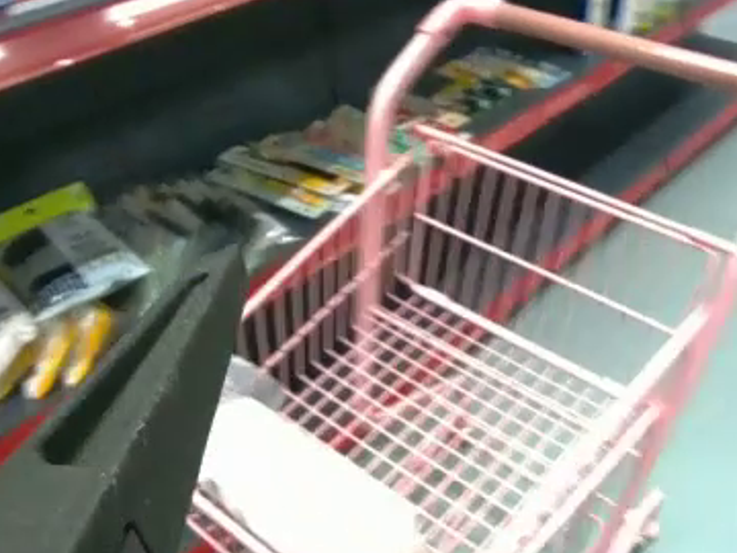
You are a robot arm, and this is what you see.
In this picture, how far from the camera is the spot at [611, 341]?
about 1551 millimetres
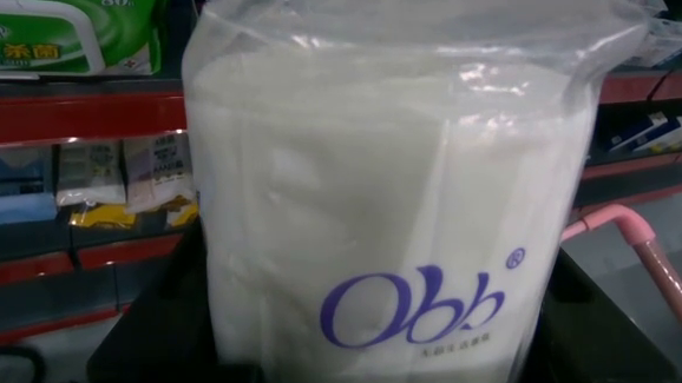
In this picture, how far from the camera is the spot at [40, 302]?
about 887 millimetres
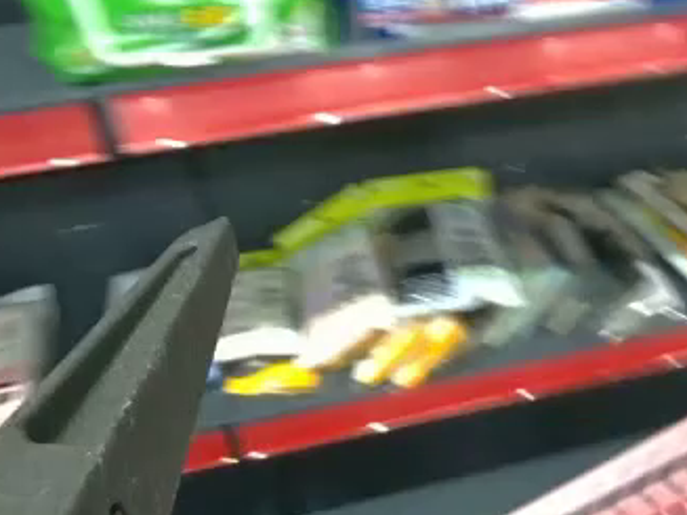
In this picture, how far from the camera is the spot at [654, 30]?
about 526 millimetres
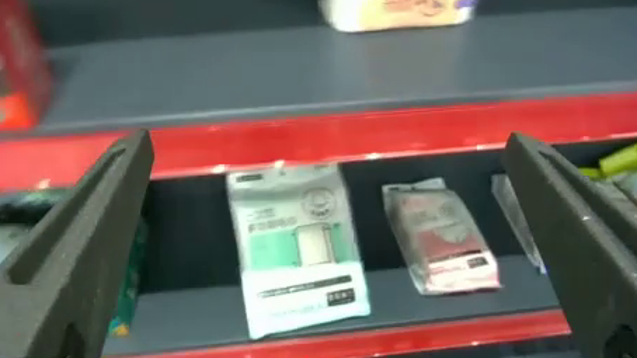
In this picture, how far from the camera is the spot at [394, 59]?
about 408 millimetres
